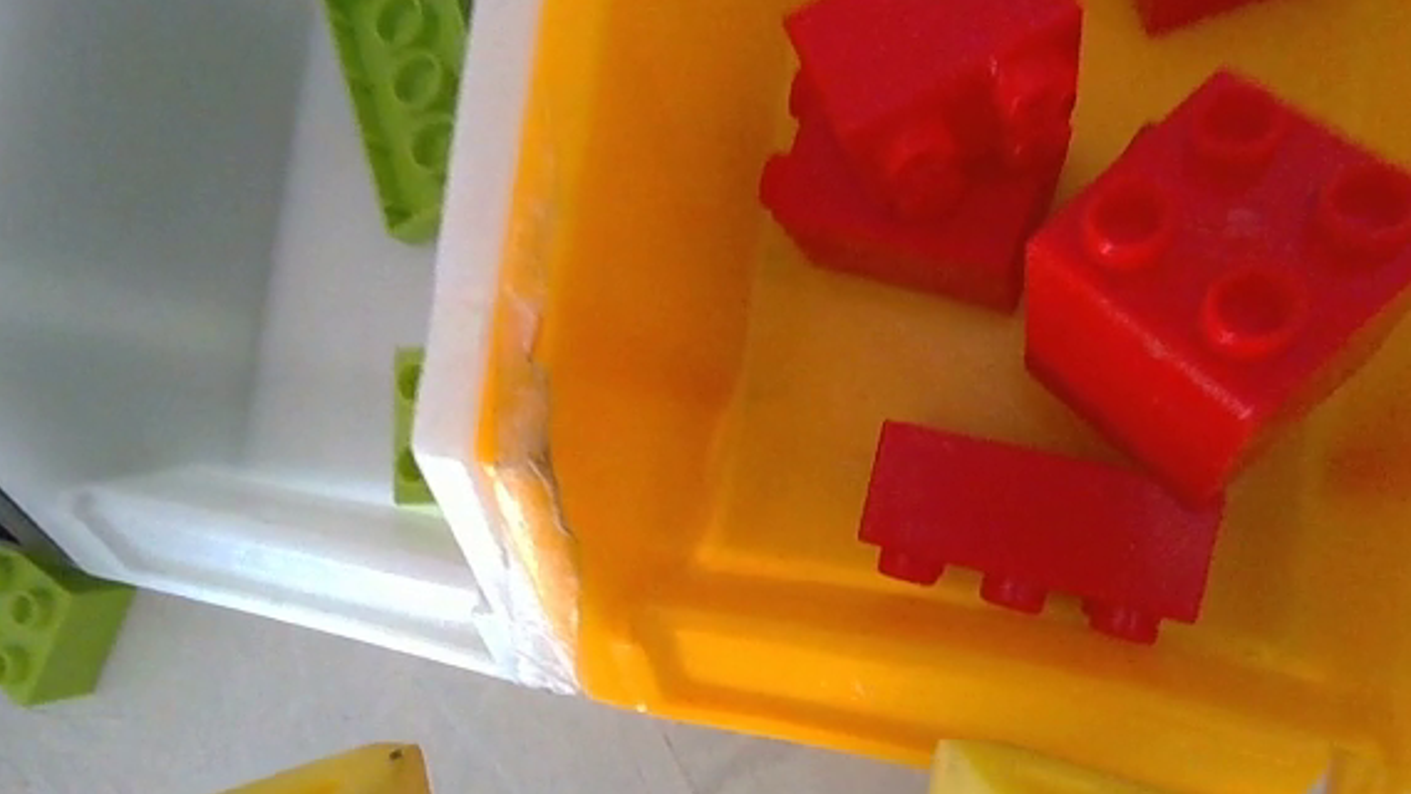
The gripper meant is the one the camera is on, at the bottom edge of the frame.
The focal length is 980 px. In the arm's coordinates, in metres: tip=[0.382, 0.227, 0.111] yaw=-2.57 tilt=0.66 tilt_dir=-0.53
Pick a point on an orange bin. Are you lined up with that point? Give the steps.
Orange bin: pixel (698, 323)
Going straight down, the gripper lands at: (800, 702)
Offset right in the picture ≈ -0.017 m
Offset up in the picture ≈ 0.059 m
Picture right, in the arm's axes = (cos(yaw), sin(yaw)) = (cos(-2.57), sin(-2.57)) = (-0.841, -0.541)
Picture up, in the arm's axes = (-sin(yaw), cos(yaw)) = (0.541, -0.841)
Move = offset right · picture right + offset up · picture up = -0.017 · (-0.841, -0.541) + 0.059 · (0.541, -0.841) = (0.046, -0.040) m
New position = tip + move = (0.382, 0.227) + (0.046, -0.040) = (0.428, 0.187) m
Distance to move = √(0.046² + (-0.040)²) = 0.061 m
Lined up (within 0.02 m)? 0.061 ≥ 0.02, so no
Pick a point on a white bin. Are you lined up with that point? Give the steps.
White bin: pixel (127, 199)
Going straight down, the gripper lands at: (800, 702)
Offset right in the picture ≈ -0.134 m
Offset up in the picture ≈ 0.093 m
Picture right, in the arm's axes = (cos(yaw), sin(yaw)) = (cos(-2.57), sin(-2.57)) = (-0.841, -0.541)
Picture up, in the arm's axes = (-sin(yaw), cos(yaw)) = (0.541, -0.841)
Move = offset right · picture right + offset up · picture up = -0.134 · (-0.841, -0.541) + 0.093 · (0.541, -0.841) = (0.163, -0.006) m
New position = tip + move = (0.382, 0.227) + (0.163, -0.006) = (0.545, 0.221) m
Distance to move = √(0.163² + (-0.006)²) = 0.163 m
Lined up (within 0.02 m)? 0.163 ≥ 0.02, so no
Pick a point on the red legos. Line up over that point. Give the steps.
Red legos: pixel (1231, 298)
Going straight down, the gripper lands at: (800, 702)
Offset right in the picture ≈ 0.055 m
Offset up in the picture ≈ 0.048 m
Picture right, in the arm's axes = (cos(yaw), sin(yaw)) = (cos(-2.57), sin(-2.57)) = (-0.841, -0.541)
Picture up, in the arm's axes = (-sin(yaw), cos(yaw)) = (0.541, -0.841)
Move = offset right · picture right + offset up · picture up = 0.055 · (-0.841, -0.541) + 0.048 · (0.541, -0.841) = (-0.020, -0.070) m
New position = tip + move = (0.382, 0.227) + (-0.020, -0.070) = (0.362, 0.157) m
Distance to move = √((-0.020)² + (-0.070)²) = 0.073 m
Already lined up (within 0.02 m)? 0.073 ≥ 0.02, so no
